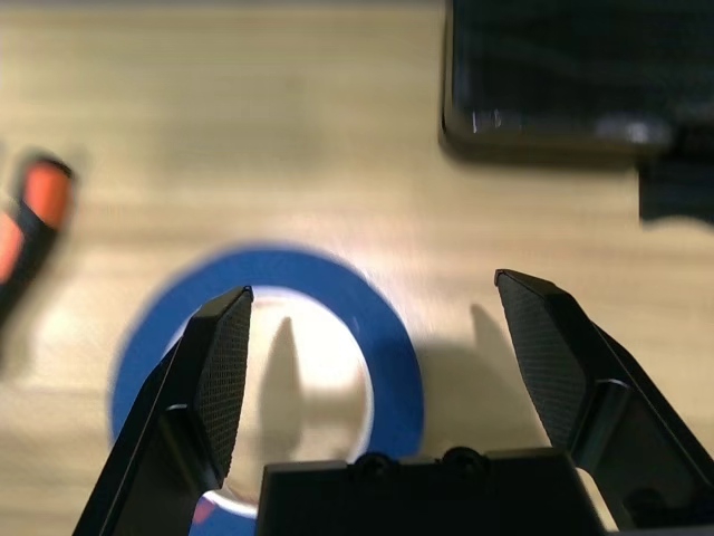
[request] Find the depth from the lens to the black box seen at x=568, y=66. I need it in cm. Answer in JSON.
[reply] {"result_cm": 17.6}
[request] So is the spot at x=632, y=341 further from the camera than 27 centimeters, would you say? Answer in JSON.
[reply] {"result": false}
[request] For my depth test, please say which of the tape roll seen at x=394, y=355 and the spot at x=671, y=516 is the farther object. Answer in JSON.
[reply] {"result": "tape roll seen at x=394, y=355"}
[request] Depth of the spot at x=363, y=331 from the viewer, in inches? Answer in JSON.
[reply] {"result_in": 7.4}
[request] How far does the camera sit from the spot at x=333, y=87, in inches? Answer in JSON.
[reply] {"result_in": 8.2}
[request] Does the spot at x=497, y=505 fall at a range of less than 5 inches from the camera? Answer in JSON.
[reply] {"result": true}
